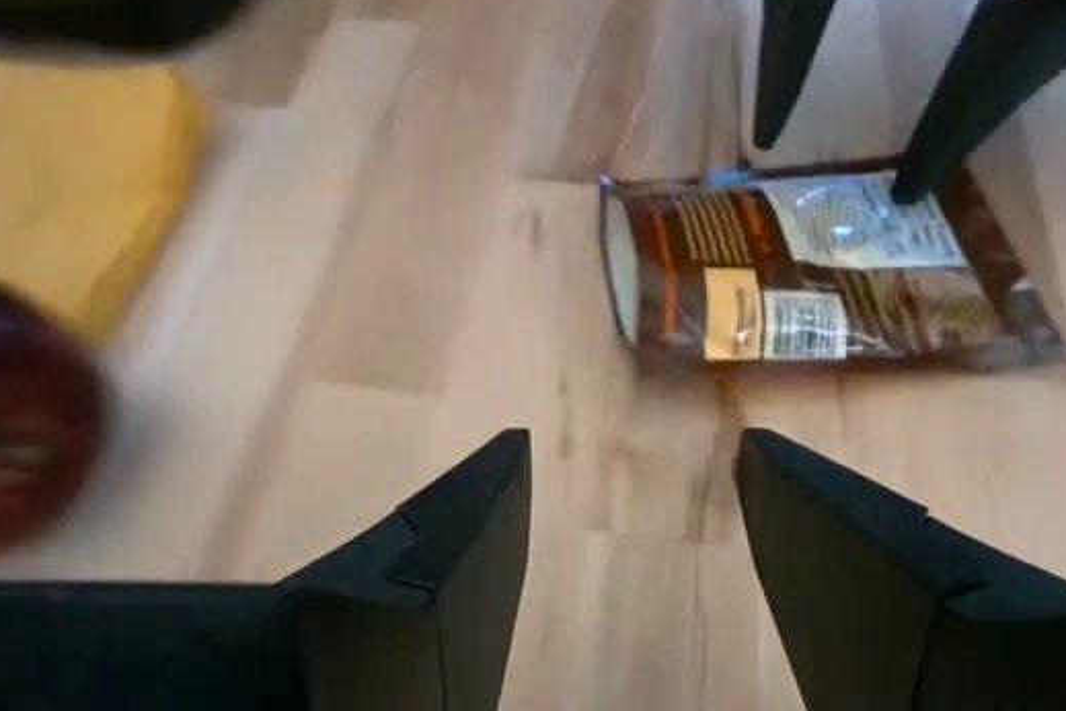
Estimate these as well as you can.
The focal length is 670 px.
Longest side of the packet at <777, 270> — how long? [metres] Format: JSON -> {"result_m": 0.126}
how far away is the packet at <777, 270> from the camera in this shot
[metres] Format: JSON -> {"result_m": 0.193}
